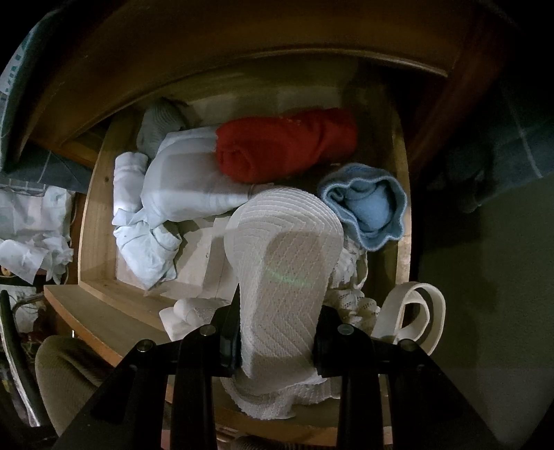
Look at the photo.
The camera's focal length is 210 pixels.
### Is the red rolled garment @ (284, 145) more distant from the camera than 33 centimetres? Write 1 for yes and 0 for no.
0

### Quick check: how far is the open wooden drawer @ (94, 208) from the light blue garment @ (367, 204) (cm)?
approx. 32.9 centimetres

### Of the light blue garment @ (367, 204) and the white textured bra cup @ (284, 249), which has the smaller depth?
the white textured bra cup

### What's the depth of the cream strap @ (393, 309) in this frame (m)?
approx. 0.085 metres

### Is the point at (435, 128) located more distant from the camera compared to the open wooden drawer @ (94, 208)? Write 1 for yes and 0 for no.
0

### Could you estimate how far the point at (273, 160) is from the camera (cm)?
approx. 15.2 centimetres

